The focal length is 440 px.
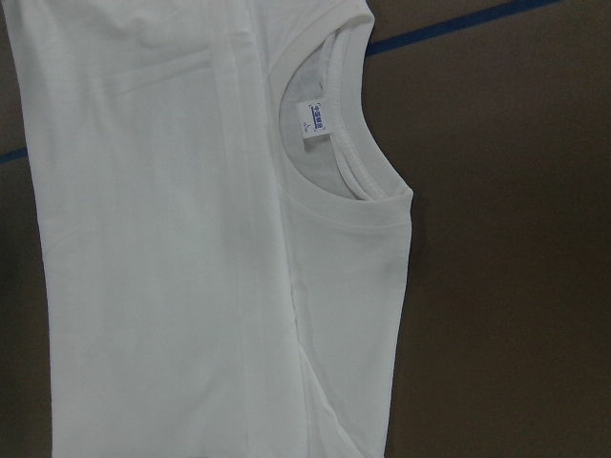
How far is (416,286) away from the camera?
330 mm

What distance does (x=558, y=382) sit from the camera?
295 mm

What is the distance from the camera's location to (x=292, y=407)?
353 mm

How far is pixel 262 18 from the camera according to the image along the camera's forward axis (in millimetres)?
394

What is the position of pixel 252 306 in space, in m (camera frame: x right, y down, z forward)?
(-0.046, 0.067, 0.373)

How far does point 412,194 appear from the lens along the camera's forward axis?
33.6 centimetres

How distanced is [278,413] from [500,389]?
0.170 m

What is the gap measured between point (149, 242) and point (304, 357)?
183mm

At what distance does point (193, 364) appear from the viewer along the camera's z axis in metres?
0.388

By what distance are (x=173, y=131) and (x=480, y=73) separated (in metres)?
0.270

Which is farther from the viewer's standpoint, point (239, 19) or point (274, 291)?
point (239, 19)

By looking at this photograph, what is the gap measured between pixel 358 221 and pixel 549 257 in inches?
5.35

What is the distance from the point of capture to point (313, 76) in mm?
371

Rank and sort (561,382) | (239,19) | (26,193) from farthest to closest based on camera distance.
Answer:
(26,193) → (239,19) → (561,382)

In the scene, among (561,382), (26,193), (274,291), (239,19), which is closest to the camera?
(561,382)

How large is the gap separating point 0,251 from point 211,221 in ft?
0.883

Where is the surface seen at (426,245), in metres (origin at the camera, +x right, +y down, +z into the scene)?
(0.089, 0.014, 0.330)

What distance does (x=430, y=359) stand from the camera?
0.324 meters

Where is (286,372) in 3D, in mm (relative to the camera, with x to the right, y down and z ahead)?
(-16, 118, 358)

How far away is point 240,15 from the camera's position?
40.2 cm

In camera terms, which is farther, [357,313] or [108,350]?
[108,350]

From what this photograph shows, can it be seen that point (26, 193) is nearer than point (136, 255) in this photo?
No

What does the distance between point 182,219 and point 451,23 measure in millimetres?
278
